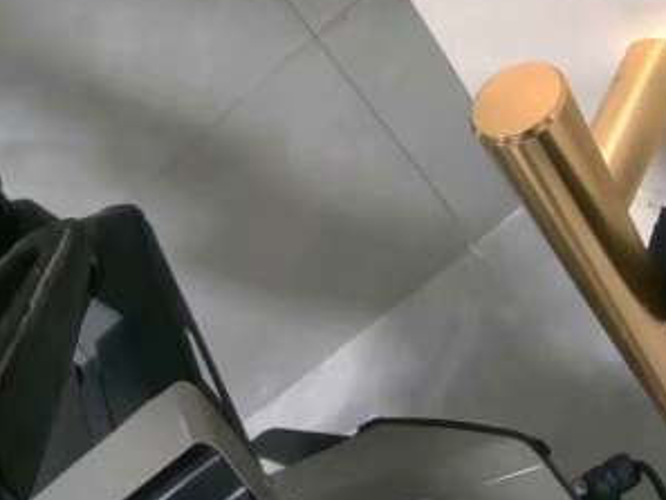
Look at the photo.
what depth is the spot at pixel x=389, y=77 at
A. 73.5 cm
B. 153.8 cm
A.
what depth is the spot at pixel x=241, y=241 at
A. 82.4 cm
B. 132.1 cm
A.
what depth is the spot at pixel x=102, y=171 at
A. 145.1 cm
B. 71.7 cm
B.
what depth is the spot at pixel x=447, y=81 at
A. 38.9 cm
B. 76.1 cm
B.
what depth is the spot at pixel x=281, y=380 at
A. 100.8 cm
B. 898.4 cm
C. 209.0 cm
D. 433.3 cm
A.
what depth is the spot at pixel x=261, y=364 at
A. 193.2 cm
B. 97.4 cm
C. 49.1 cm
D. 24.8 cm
B.
